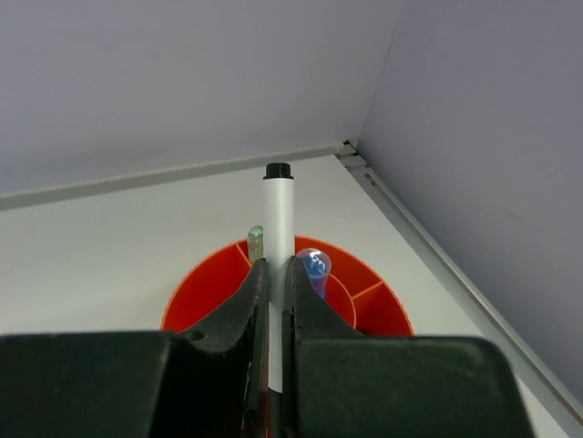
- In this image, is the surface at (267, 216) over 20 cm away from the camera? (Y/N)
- N
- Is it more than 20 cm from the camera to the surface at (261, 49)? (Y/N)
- Y
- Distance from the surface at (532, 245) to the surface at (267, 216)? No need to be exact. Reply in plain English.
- The straight-line distance between the surface at (267, 216) and the surface at (532, 245) is 32 cm.
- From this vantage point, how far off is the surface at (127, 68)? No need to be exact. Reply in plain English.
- The range from the camera to the surface at (127, 68) is 35 cm.
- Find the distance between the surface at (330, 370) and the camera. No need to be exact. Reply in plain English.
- Measured from the camera, the surface at (330, 370) is 3 cm away.
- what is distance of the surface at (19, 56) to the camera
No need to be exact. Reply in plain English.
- The surface at (19, 56) is at a depth of 30 cm.
